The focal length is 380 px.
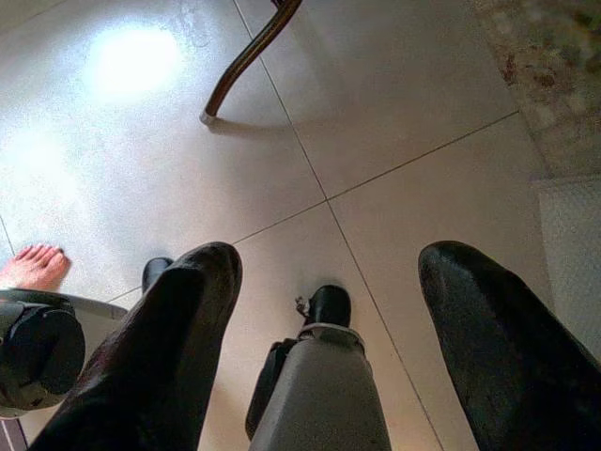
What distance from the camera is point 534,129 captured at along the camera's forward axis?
0.611m

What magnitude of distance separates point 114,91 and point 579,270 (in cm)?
83.6

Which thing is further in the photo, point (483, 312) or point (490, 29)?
point (490, 29)

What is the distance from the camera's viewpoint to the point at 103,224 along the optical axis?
67.7cm

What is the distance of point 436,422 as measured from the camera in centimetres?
61.6

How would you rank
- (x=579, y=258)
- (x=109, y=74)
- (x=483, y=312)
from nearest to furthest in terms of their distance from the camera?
(x=483, y=312) → (x=579, y=258) → (x=109, y=74)

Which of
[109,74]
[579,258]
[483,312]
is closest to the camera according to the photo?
[483,312]

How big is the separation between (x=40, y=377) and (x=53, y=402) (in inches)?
1.30

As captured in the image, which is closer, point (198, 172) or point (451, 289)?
point (451, 289)

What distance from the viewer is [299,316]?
24.98 inches

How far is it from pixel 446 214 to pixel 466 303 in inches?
22.77

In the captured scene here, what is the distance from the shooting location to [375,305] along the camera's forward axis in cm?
62.5

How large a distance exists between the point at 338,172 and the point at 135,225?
367 millimetres

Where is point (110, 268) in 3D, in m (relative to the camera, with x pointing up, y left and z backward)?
(-0.079, 0.335, -0.671)

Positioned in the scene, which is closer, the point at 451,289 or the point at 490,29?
the point at 451,289

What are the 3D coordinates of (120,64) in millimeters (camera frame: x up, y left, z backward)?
(285, 320, -676)

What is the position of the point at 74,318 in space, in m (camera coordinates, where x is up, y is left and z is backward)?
(-0.084, 0.199, -0.335)

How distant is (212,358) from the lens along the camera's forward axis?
0.082m

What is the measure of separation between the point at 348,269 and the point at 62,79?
62.0 centimetres

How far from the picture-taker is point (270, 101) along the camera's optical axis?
0.644m

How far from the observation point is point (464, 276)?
78 millimetres

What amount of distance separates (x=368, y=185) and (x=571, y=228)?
325 mm

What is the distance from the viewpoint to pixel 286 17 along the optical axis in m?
0.507
